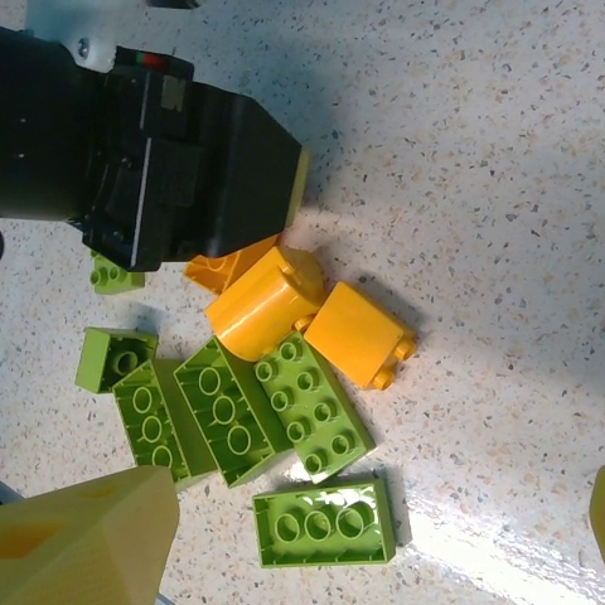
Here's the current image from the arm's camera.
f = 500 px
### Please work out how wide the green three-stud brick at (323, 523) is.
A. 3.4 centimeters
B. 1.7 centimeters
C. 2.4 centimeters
A. 3.4 centimeters

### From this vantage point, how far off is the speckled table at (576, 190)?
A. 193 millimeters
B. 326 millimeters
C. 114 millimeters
A. 193 millimeters

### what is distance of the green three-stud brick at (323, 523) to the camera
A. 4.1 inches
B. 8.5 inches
B. 8.5 inches

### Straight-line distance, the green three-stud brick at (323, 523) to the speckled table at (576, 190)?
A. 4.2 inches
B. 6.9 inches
B. 6.9 inches

